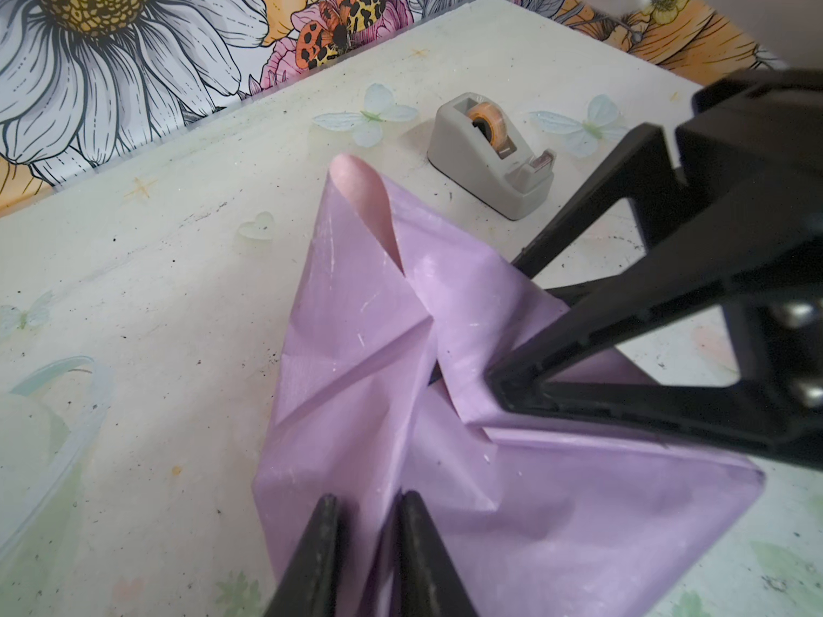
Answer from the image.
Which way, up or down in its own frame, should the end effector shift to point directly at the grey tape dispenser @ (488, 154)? You'd move up.
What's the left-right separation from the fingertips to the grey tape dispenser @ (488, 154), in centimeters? Close to 10.8 cm right.
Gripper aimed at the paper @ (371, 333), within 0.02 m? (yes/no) No.
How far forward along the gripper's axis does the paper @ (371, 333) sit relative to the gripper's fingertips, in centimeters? Still 2.8 cm.
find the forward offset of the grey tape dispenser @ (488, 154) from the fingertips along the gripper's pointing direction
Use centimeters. Close to 28.2 cm.
